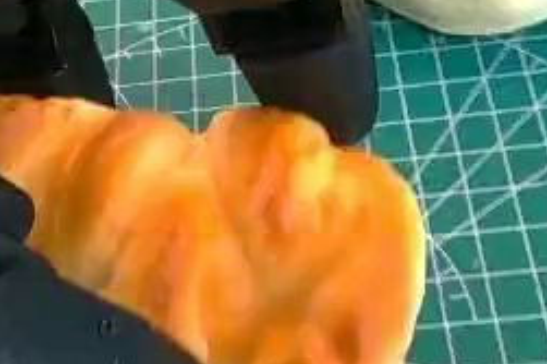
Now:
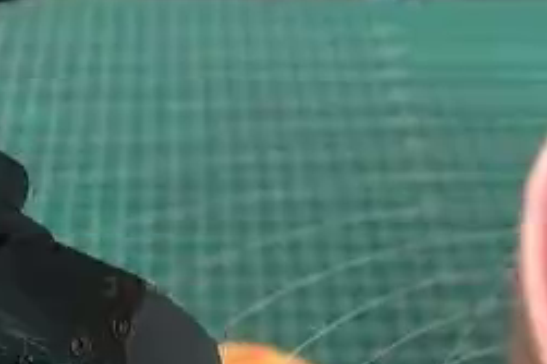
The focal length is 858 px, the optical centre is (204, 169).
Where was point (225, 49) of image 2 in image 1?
out of view
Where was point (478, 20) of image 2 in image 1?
out of view
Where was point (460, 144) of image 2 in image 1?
out of view
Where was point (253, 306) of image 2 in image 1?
out of view
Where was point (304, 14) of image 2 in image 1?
out of view
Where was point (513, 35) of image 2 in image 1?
out of view
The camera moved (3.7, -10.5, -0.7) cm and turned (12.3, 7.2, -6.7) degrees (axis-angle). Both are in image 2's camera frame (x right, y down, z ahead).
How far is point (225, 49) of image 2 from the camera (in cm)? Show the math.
In image 1: out of view, so can't triangulate
Depth ~ 38.6 cm
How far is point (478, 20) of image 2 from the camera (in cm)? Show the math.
In image 1: out of view, so can't triangulate
Depth ~ 41.0 cm
